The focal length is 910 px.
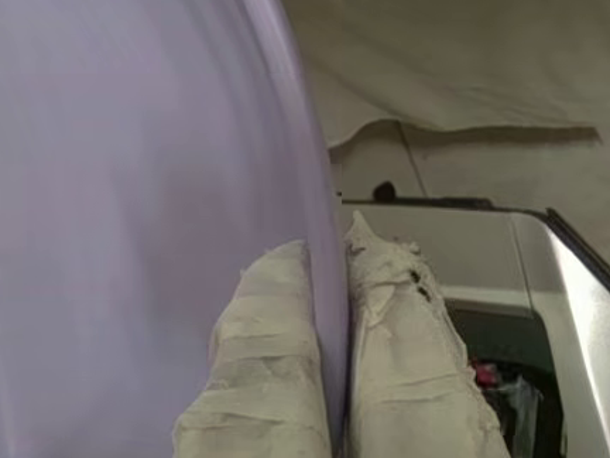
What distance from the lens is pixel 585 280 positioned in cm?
85.6

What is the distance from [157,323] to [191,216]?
22 mm

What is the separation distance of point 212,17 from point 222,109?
14mm

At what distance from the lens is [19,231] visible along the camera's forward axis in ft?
0.574

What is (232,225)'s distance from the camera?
15.4 cm

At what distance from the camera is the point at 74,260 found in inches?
6.75

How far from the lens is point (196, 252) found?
15.9 cm

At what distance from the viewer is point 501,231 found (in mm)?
882

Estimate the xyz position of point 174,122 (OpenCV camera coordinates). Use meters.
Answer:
(-0.022, -0.018, 0.156)

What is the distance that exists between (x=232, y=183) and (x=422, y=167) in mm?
1030

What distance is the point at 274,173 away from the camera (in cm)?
14.6

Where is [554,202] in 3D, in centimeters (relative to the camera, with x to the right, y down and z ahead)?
(29.2, -2.8, 110.1)

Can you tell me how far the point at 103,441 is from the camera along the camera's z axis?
0.574 ft

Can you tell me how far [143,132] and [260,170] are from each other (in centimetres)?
2.4

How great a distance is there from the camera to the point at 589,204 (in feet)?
3.561

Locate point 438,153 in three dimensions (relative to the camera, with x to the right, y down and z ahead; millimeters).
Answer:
(164, -91, 1159)

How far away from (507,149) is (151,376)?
3.283ft
